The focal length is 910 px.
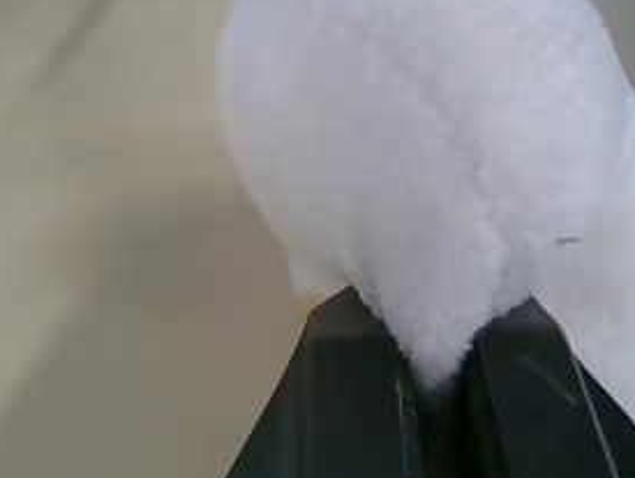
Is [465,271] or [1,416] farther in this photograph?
[1,416]

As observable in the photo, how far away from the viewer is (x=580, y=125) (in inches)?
3.25

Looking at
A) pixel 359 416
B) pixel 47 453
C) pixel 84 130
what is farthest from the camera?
pixel 84 130

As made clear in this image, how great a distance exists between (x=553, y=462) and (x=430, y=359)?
14 millimetres

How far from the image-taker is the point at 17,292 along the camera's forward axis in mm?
137

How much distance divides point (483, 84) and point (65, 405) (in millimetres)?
80

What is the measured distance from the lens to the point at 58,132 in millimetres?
154

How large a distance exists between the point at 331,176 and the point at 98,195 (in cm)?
7.6

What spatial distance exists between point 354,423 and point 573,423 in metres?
0.016

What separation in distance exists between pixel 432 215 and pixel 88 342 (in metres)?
0.074

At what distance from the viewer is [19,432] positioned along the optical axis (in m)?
0.126

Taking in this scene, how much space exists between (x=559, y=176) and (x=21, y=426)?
8.4 cm

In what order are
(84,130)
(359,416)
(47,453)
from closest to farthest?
1. (359,416)
2. (47,453)
3. (84,130)

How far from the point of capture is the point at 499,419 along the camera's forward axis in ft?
0.217

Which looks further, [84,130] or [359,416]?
[84,130]

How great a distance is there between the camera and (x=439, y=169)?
0.077m

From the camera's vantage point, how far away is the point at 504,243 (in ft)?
0.253

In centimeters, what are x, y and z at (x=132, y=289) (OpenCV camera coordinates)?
(-2.8, 0.8, 13.9)

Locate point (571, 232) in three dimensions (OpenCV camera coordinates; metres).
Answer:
(0.023, -0.001, 0.083)

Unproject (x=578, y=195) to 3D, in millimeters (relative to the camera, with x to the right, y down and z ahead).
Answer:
(24, -4, 83)

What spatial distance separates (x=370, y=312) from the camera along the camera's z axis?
7.8cm

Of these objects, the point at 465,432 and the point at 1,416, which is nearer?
the point at 465,432

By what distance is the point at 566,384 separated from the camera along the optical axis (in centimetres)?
6.9
